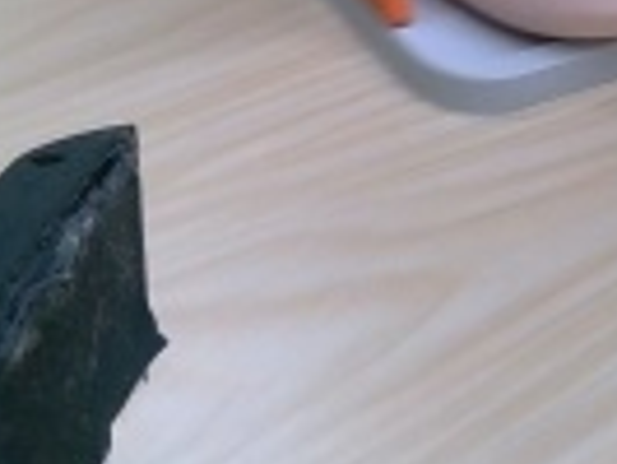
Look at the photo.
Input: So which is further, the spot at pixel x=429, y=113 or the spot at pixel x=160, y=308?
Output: the spot at pixel x=429, y=113
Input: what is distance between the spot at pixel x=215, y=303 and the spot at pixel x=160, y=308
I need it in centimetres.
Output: about 1.2 cm
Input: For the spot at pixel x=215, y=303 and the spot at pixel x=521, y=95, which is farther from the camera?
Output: the spot at pixel x=521, y=95
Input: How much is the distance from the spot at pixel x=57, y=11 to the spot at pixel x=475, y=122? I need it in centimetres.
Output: about 12.3 cm
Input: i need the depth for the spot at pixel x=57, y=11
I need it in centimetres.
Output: about 29.0 cm
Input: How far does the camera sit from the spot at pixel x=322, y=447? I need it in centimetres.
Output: about 19.6 cm
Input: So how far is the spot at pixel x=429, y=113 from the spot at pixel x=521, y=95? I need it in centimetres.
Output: about 2.6 cm
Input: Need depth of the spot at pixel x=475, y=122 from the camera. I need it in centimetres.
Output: about 26.7 cm
